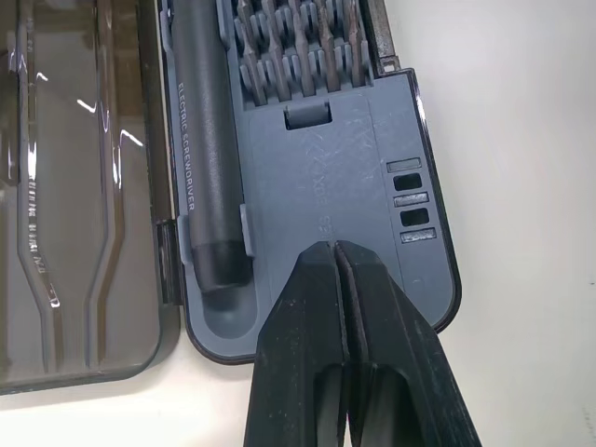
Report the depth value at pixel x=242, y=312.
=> 11.2 centimeters
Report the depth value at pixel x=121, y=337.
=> 13.0 centimeters
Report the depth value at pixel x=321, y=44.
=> 12.0 centimeters
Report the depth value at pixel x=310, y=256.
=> 9.1 centimeters
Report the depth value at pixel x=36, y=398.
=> 13.2 centimeters
